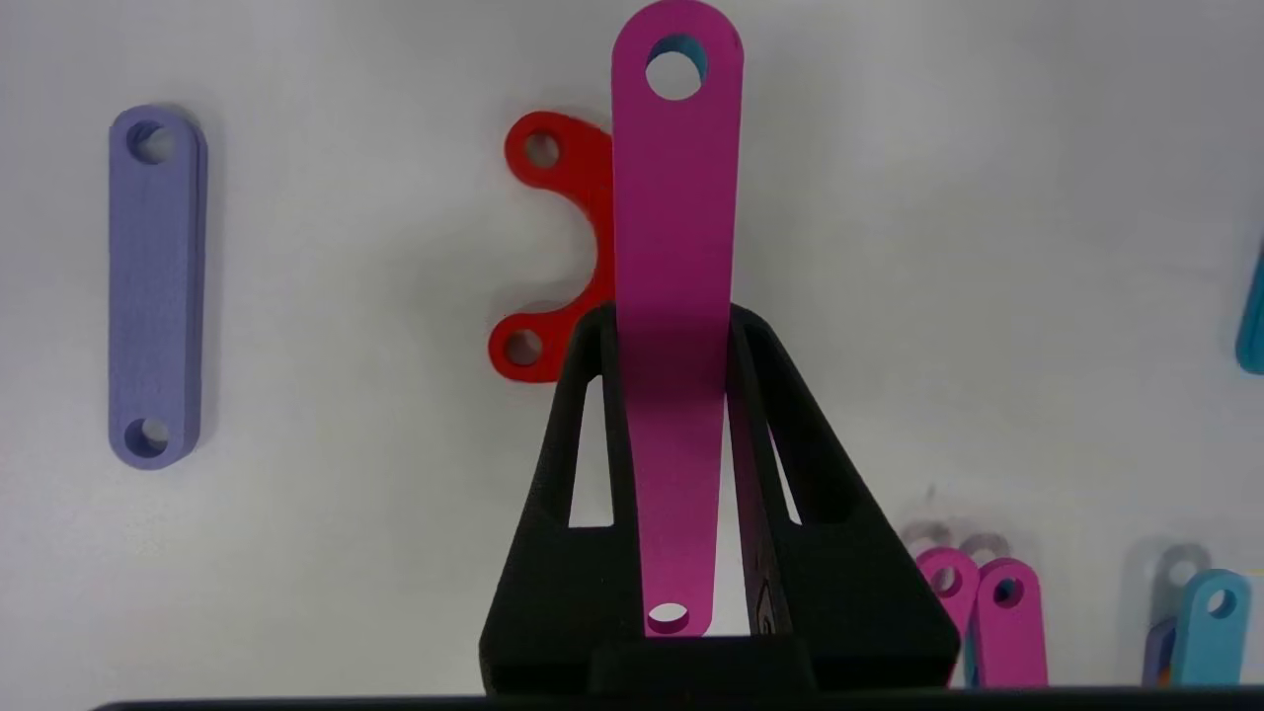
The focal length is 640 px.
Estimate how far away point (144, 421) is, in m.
0.164
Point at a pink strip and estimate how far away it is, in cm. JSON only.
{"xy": [676, 248], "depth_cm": 11.2}
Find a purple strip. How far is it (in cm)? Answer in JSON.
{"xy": [154, 287], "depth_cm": 15.5}
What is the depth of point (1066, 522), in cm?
19.5
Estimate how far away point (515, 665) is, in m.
0.065
